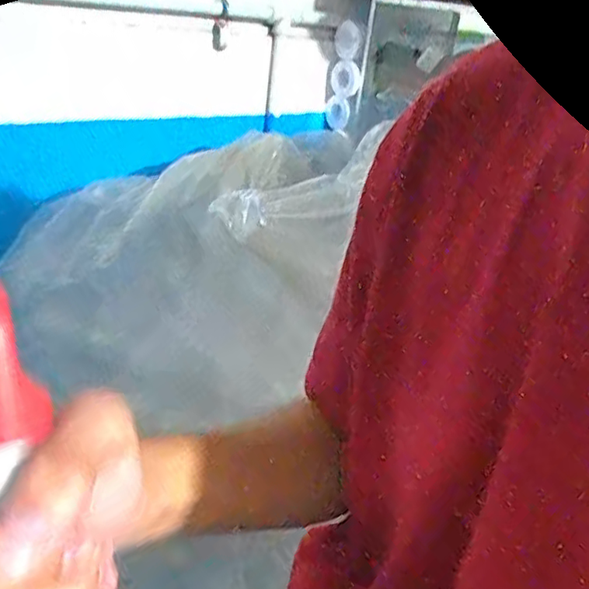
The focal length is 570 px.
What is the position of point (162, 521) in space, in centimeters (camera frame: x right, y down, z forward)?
(-6.1, 10.4, 26.2)

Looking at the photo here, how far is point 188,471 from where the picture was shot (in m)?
0.275

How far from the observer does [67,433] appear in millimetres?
174

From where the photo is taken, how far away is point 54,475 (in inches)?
6.43

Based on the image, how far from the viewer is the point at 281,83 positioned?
105.2cm

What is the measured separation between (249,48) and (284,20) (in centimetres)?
11.0

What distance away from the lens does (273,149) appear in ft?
2.678

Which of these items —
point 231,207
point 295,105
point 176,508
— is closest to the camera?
point 176,508

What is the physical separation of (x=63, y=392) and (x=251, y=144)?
0.426 m

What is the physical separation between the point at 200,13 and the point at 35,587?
2.765 feet

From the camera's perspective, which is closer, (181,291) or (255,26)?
(181,291)

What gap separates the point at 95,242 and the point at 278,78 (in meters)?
0.525

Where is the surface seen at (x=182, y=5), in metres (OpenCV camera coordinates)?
(-0.151, -0.393, 0.773)

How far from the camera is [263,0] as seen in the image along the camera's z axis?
3.023 ft

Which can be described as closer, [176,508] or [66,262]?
[176,508]

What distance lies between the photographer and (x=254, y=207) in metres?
0.688

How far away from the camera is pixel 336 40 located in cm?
99.2

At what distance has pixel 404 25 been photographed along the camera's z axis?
0.981 m

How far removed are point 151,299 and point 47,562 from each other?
647 millimetres

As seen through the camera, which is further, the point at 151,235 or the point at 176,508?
the point at 151,235

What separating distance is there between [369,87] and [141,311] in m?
0.577

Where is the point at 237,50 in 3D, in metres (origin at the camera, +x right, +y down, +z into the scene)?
(-0.093, -0.400, 0.932)

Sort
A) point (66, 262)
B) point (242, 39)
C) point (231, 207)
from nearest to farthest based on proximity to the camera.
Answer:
point (66, 262) < point (231, 207) < point (242, 39)
